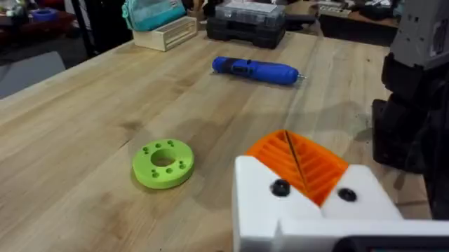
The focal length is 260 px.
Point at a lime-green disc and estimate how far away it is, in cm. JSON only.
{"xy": [163, 160], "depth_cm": 39.0}
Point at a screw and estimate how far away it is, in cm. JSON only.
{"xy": [279, 187], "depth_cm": 13.8}
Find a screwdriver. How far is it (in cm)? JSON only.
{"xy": [273, 73], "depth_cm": 58.3}
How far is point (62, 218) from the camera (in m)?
0.31
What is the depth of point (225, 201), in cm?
34.0
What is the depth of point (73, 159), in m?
0.39
